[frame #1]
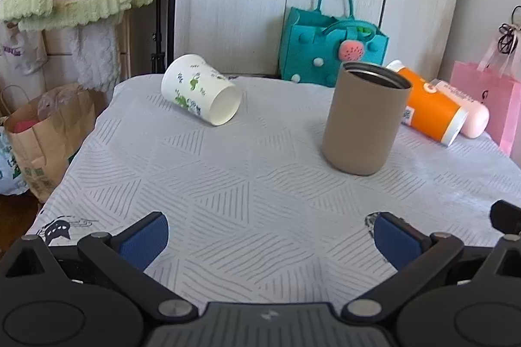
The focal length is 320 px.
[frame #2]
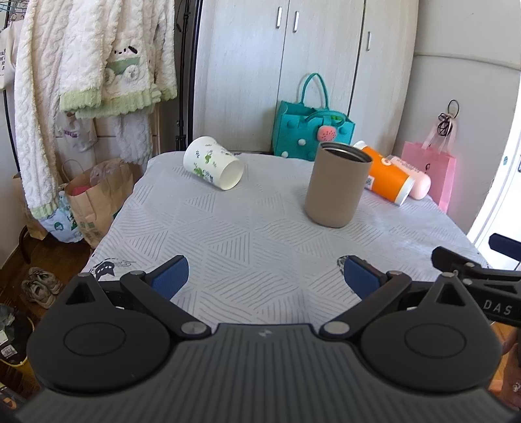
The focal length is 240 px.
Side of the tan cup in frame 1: right.
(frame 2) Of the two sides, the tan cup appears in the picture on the right.
